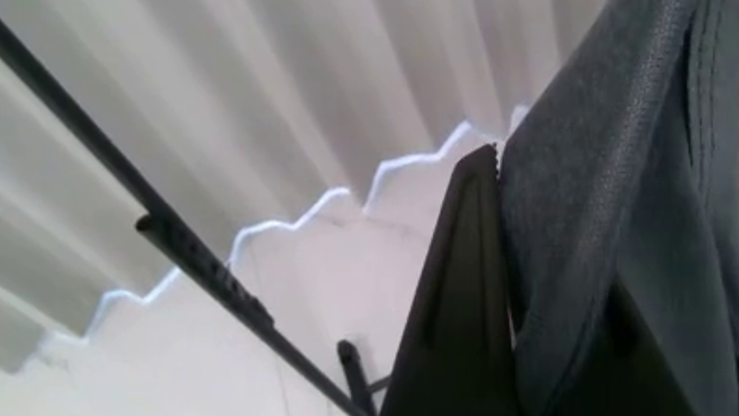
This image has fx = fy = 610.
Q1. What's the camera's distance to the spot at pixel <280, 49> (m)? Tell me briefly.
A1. Close to 1.3 m.

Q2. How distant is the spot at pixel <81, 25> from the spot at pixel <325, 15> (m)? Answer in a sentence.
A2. That's roughly 0.4 m.

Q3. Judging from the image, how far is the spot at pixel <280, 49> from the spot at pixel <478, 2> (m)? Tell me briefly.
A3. Looks like 0.4 m.

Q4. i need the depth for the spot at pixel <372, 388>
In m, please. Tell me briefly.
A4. Maybe 1.3 m.

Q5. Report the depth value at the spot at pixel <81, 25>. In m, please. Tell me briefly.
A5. 1.1 m or so.

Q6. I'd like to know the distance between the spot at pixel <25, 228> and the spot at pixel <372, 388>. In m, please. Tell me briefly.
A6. Straight line: 0.8 m.

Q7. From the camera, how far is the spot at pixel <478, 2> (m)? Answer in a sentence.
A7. I'd say 1.3 m.

